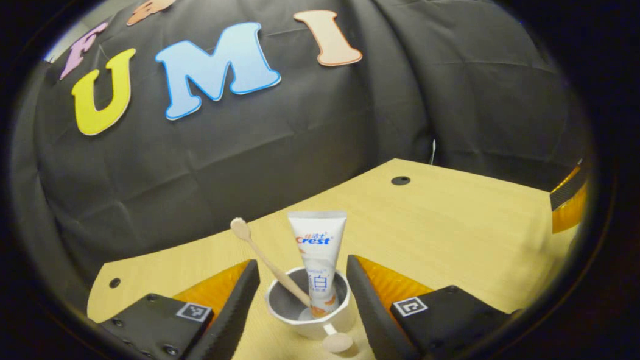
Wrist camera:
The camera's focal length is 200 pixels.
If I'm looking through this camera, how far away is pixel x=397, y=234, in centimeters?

Around 38 cm.

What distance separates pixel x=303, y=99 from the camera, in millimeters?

Close to 621 mm.

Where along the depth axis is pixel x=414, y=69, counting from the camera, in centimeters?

Roughly 69 cm from the viewpoint.

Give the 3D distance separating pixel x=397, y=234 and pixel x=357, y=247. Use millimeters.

My estimate is 91 mm.

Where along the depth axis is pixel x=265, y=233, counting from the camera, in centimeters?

It's about 48 cm away.

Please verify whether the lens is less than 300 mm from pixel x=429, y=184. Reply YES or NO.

NO

